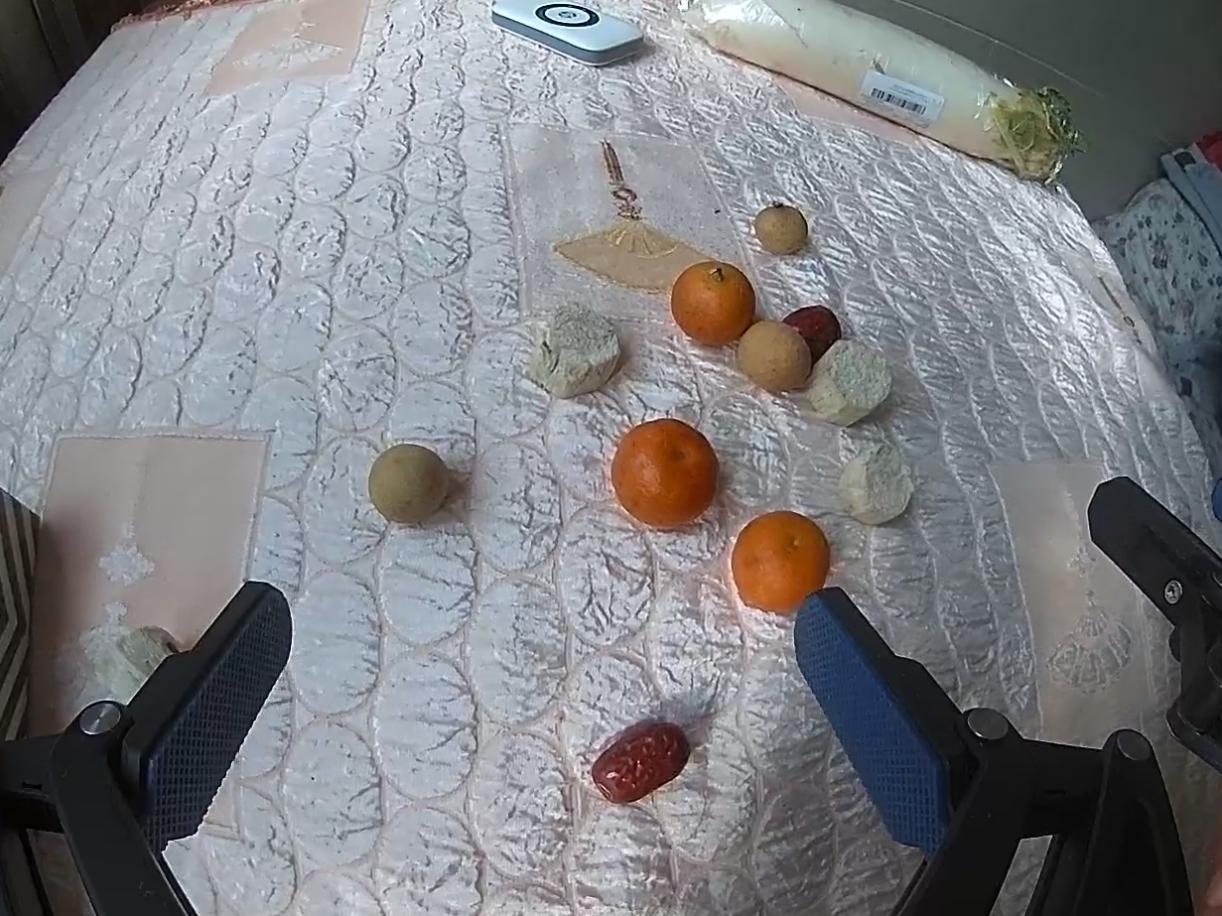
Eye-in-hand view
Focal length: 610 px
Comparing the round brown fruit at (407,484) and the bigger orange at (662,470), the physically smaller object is the round brown fruit.
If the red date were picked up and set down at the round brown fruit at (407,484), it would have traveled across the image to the left.
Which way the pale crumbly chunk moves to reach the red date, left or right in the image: right.
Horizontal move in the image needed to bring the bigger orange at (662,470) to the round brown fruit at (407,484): left.
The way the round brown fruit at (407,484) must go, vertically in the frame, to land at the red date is down.
